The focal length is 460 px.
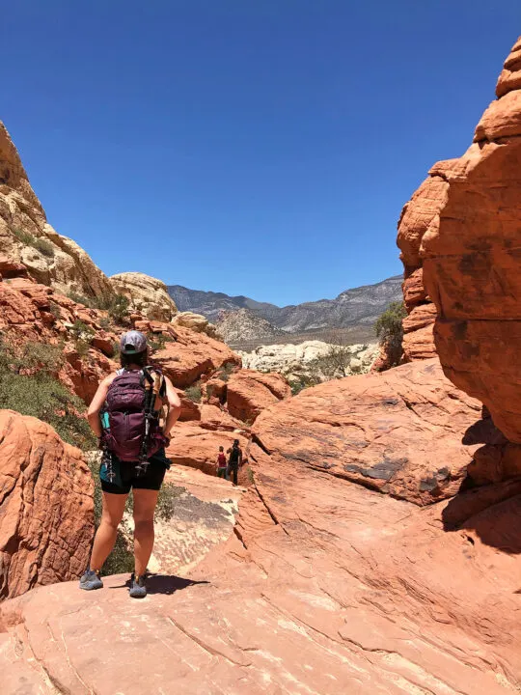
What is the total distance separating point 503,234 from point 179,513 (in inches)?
366

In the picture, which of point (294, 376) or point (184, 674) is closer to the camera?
point (184, 674)

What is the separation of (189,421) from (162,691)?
20564mm

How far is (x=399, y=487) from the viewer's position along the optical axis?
20.3 feet

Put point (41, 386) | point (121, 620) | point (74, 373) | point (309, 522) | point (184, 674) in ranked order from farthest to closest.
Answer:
point (74, 373) → point (41, 386) → point (309, 522) → point (121, 620) → point (184, 674)

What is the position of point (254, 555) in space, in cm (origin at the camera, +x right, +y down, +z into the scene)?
(-8, 263, 588)

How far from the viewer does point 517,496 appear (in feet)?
16.4

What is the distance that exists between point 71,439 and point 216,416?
14.8m

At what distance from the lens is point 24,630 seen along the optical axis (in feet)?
10.3

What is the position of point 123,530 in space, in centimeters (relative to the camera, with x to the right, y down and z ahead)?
(-250, 332, 844)

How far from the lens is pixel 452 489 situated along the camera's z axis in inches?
227

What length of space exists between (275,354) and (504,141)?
53.9 m

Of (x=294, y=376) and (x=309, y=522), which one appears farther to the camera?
(x=294, y=376)

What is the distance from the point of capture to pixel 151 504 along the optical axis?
383 centimetres

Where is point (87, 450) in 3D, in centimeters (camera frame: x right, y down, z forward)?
(-400, 237, 1072)

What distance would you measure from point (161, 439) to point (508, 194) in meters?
3.54

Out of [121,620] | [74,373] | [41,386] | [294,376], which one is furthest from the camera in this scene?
[294,376]

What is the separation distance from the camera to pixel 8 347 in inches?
513

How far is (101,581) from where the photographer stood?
4023 mm

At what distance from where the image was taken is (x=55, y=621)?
3.17 meters

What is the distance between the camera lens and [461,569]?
14.6 feet

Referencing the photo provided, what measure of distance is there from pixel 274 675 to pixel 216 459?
16.5m

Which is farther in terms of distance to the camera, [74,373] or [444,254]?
[74,373]
